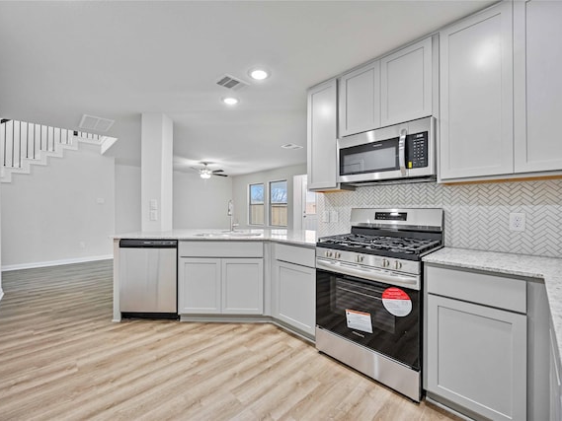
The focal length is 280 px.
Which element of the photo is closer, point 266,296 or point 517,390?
point 517,390

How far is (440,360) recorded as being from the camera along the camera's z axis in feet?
5.41

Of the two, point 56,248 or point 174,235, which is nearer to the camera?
point 174,235

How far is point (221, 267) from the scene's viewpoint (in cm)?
280

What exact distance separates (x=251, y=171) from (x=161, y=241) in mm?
5833

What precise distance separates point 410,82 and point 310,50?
30.8 inches

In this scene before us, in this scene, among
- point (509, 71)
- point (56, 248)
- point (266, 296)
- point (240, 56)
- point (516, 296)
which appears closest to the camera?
point (516, 296)

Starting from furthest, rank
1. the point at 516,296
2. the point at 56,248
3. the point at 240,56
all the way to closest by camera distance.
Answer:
the point at 56,248
the point at 240,56
the point at 516,296

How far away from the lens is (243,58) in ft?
7.45

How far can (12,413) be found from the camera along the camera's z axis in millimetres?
1518

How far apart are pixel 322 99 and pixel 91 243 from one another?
230 inches

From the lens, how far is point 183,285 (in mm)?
2846

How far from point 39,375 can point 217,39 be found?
8.75ft

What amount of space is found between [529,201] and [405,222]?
2.51ft

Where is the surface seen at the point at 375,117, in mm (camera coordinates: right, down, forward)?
(759, -748, 2289)

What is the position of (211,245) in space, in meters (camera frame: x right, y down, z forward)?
(-0.70, 0.36, 2.80)

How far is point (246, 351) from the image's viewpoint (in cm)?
228

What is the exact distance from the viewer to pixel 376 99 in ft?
7.49

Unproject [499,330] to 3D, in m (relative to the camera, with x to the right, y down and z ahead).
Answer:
(1.09, 0.60, 1.45)

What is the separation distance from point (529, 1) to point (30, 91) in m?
4.13

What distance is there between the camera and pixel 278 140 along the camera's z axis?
4938 millimetres

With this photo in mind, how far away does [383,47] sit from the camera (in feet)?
7.05
